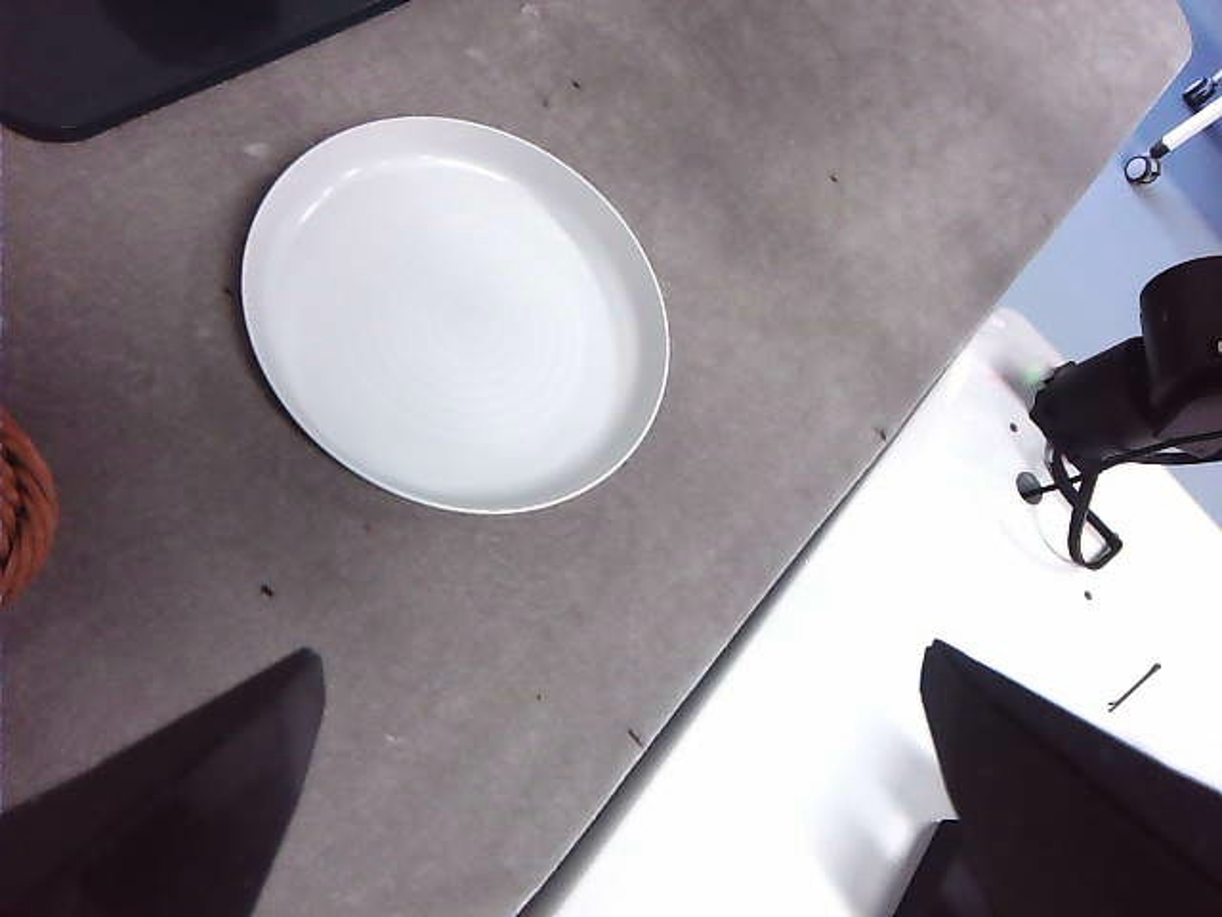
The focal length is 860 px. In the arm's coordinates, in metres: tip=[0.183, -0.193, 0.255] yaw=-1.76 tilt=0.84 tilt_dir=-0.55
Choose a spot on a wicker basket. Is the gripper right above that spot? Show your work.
Wicker basket: at (27, 488)
Spot straight below the gripper: (398, 780)
Offset right in the picture ≈ -0.123 m
Offset up in the picture ≈ 0.072 m
Picture right, in the arm's axes = (cos(yaw), sin(yaw)) = (cos(-1.76), sin(-1.76)) = (-0.188, -0.982)
Picture up, in the arm's axes = (-sin(yaw), cos(yaw)) = (0.982, -0.188)
Move = offset right × picture right + offset up × picture up = -0.123 × (-0.188, -0.982) + 0.072 × (0.982, -0.188) = (0.094, 0.107) m
New position = tip + move = (0.183, -0.193) + (0.094, 0.107) = (0.277, -0.086) m
Length of the move = √(0.094² + 0.107²) = 0.142 m
Lined up (within 0.02 m)? 0.142 ≥ 0.02, so no
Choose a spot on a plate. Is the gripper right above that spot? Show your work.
Plate: at (455, 314)
Spot straight below the gripper: (398, 780)
Offset right in the picture ≈ 0.003 m
Offset up in the picture ≈ 0.195 m
Picture right, in the arm's axes = (cos(yaw), sin(yaw)) = (cos(-1.76), sin(-1.76)) = (-0.188, -0.982)
Picture up, in the arm's axes = (-sin(yaw), cos(yaw)) = (0.982, -0.188)
Move = offset right × picture right + offset up × picture up = 0.003 × (-0.188, -0.982) + 0.195 × (0.982, -0.188) = (0.191, -0.040) m
New position = tip + move = (0.183, -0.193) + (0.191, -0.040) = (0.374, -0.233) m
Length of the move = √(0.191² + (-0.040)²) = 0.195 m
Lined up (within 0.02 m)? 0.195 ≥ 0.02, so no
